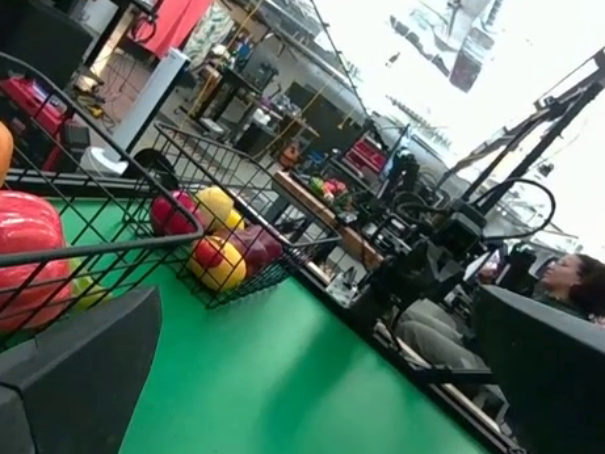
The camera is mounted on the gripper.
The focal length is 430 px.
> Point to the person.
(596,289)
